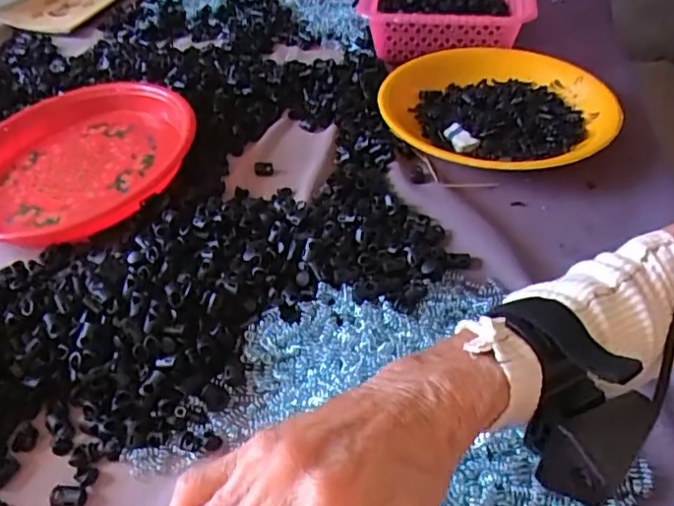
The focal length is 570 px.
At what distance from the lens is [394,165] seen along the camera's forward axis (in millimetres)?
593

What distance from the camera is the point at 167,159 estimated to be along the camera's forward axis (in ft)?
1.880

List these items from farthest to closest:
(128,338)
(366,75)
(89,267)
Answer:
(366,75), (89,267), (128,338)

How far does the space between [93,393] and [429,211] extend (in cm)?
32.8

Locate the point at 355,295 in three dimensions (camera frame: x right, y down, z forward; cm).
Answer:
(1.4, 3.3, 44.2)

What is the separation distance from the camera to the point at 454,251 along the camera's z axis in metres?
0.505

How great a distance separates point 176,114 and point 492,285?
15.42 inches

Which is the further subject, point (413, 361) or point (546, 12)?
point (546, 12)

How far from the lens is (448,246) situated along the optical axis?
0.510 m

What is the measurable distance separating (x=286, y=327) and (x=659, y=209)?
14.36 inches

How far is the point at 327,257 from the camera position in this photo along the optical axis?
1.526ft

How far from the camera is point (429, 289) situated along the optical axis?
45.3 cm

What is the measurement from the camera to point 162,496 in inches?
14.15

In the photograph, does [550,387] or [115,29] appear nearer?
[550,387]

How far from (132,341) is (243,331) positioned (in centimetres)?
8.1

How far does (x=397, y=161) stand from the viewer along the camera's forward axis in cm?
59.5

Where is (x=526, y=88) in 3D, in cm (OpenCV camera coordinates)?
(22.1, -19.2, 67.1)

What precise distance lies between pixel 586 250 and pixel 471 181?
12.6 centimetres

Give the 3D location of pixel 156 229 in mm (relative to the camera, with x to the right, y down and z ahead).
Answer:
(-159, -20, 500)

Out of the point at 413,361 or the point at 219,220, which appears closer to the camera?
the point at 413,361

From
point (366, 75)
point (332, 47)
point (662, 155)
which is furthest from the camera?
point (332, 47)

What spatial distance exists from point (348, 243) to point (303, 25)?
19.32 inches

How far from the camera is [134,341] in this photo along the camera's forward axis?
0.411 meters
